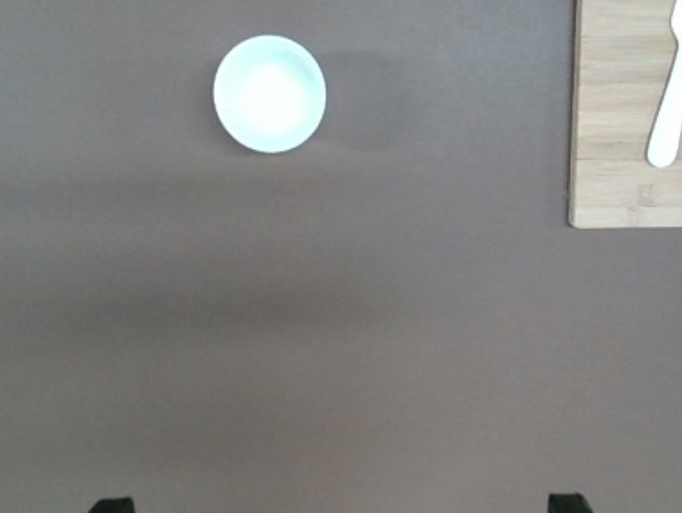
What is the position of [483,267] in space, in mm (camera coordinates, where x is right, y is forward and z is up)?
(116, 564, -9)

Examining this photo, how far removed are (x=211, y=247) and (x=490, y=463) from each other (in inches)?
11.93

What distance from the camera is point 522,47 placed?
523 mm

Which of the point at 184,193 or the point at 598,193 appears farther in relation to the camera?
the point at 184,193

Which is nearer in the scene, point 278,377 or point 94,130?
point 94,130

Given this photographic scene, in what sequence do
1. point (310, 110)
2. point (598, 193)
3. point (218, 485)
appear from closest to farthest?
point (310, 110) → point (598, 193) → point (218, 485)

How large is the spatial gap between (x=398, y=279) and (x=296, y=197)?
0.351ft

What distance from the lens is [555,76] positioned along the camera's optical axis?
1.727 feet

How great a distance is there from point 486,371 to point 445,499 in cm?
12.5

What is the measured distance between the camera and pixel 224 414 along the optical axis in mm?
608

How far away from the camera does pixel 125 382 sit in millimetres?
607

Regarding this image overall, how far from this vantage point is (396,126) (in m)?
0.544

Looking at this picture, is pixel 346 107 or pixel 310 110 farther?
pixel 346 107

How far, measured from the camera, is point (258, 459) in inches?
24.24

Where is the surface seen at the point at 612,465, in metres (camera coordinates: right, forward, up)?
(0.238, 0.596, -0.183)

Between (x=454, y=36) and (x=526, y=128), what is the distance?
0.090 metres

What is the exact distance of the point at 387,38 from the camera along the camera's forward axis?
52.9cm

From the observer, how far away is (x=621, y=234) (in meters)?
0.550

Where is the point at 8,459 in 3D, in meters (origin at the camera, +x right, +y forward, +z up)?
(-0.293, 0.632, -0.179)

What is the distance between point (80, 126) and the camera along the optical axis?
56.1 centimetres

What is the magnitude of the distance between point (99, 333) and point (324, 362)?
0.625ft

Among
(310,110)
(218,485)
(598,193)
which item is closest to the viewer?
(310,110)

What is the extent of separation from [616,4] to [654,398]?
0.325 metres
